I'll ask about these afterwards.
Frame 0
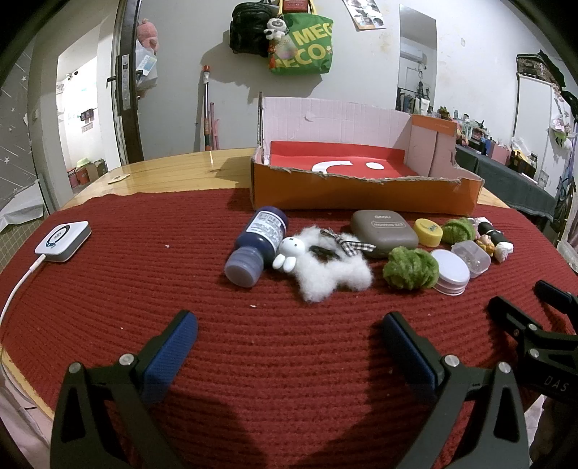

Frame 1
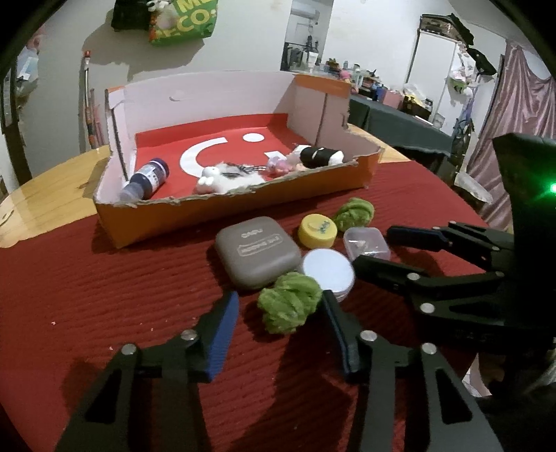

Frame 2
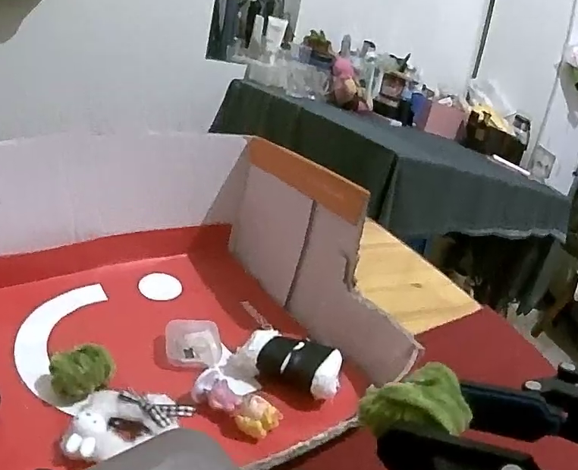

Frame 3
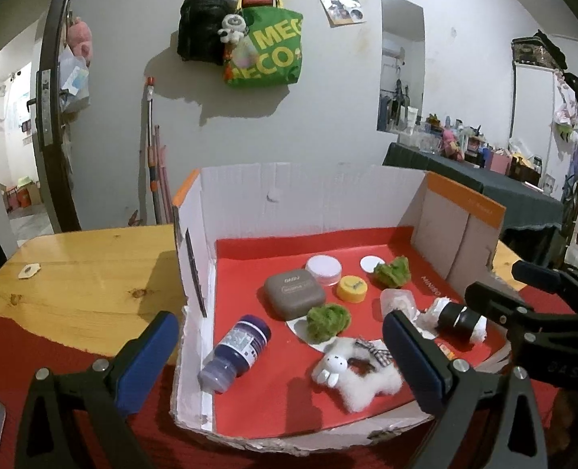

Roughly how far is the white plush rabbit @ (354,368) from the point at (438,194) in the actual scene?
225mm

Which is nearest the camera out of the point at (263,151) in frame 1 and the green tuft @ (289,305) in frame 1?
The green tuft @ (289,305) in frame 1

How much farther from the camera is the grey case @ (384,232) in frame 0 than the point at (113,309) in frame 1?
43mm

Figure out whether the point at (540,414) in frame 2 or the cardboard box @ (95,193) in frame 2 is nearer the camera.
The point at (540,414) in frame 2

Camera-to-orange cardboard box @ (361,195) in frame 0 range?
182mm

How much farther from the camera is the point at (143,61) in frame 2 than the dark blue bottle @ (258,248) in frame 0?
1050mm

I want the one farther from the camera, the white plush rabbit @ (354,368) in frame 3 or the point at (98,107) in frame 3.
The point at (98,107) in frame 3

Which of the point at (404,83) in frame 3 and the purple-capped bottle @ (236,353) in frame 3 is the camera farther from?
The point at (404,83) in frame 3

